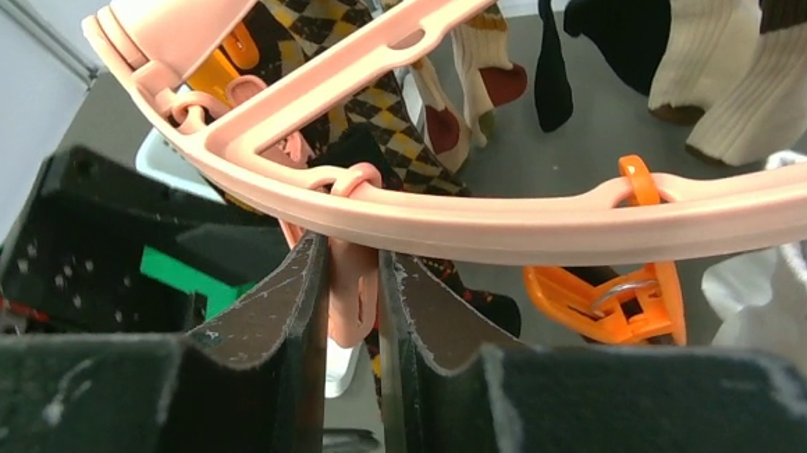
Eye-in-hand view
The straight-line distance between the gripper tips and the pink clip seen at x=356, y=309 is 0.020 m.
